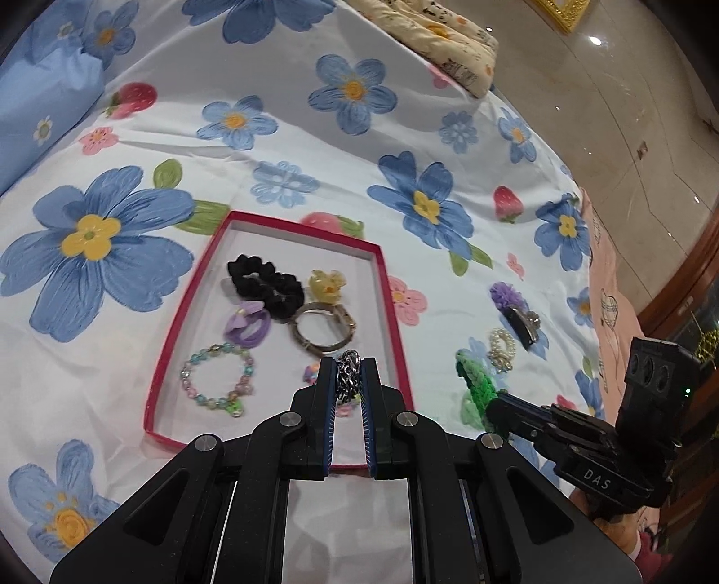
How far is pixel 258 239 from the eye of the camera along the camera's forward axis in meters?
0.339

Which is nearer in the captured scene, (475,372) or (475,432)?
(475,372)

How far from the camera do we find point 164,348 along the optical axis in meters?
0.183

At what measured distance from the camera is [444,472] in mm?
55

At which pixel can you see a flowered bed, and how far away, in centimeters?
(288, 135), 44.2 centimeters

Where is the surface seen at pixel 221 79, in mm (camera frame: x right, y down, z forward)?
(-228, -394, 352)

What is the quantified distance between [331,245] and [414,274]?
0.438 feet

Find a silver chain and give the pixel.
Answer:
[348, 375]

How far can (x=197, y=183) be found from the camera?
13.35 inches

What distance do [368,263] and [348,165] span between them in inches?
9.39

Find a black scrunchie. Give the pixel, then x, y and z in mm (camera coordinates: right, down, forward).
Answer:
(265,283), at (-85, -12, 284)

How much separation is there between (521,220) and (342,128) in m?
0.560

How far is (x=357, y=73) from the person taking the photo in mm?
401

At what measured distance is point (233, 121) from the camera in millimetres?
393

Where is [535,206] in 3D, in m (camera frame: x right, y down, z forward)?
(0.555, -0.260, 0.647)

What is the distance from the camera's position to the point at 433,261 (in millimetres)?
450

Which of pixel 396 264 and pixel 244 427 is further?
pixel 396 264

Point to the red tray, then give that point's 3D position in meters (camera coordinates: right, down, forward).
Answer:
(392, 323), at (0.049, 0.030, 0.296)

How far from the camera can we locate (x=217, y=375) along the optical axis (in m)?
0.209

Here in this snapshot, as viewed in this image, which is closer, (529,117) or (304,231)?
(304,231)

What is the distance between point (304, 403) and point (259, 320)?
18.2cm
